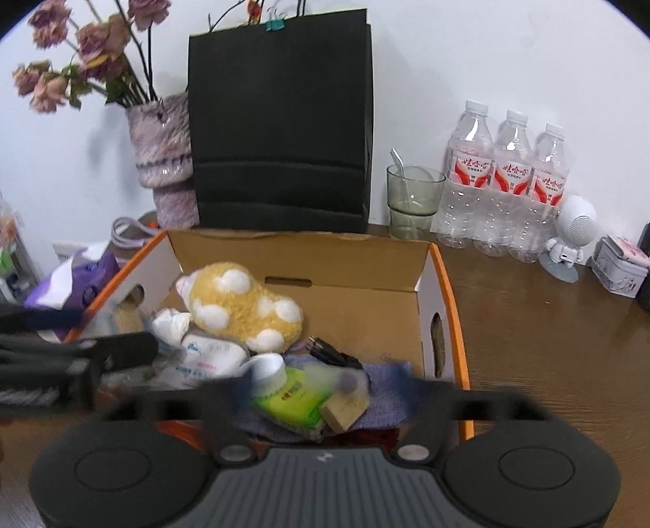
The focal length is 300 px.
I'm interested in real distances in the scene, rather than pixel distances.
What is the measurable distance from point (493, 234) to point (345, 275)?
0.847 feet

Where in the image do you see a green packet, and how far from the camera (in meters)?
(296, 400), 0.203 meters

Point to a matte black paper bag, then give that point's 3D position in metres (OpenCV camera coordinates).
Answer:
[280,122], at (-0.055, -0.213, 0.331)

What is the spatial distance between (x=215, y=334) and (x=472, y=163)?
0.374 m

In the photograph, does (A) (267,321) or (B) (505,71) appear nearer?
(A) (267,321)

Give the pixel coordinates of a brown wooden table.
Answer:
[548,345]

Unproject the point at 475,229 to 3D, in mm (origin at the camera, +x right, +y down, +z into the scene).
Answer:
(230, -98, 415)

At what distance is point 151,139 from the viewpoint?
365 mm

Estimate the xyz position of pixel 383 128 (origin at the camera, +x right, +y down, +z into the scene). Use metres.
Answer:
(0.089, -0.250, 0.402)

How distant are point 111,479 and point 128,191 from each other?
30.33 inches

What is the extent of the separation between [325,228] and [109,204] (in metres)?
0.651

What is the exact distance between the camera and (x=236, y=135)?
352 mm

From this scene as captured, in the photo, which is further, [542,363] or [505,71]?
[505,71]

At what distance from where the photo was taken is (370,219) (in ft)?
1.614

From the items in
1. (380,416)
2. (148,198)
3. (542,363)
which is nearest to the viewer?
(380,416)

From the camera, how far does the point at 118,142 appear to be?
0.518 metres

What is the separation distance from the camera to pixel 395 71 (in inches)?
13.38

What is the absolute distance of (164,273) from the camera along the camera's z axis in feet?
1.142

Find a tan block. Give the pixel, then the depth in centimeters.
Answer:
(345, 410), 18.2 centimeters

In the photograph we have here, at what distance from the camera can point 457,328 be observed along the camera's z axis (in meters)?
0.211

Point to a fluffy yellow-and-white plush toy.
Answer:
(244, 308)

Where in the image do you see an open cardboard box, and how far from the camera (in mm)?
[422, 264], 324 mm

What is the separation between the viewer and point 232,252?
350 mm
